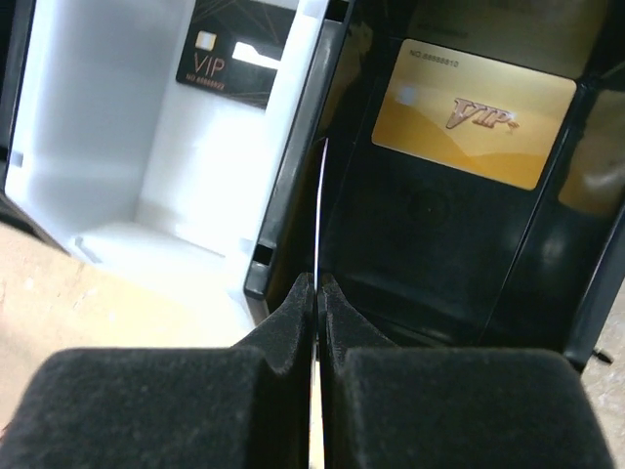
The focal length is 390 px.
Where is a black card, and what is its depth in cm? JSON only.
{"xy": [235, 41], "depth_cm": 21.4}
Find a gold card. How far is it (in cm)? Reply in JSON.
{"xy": [480, 116], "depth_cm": 19.1}
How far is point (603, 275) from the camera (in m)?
0.151
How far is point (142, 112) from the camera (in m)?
0.215
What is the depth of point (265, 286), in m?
0.139
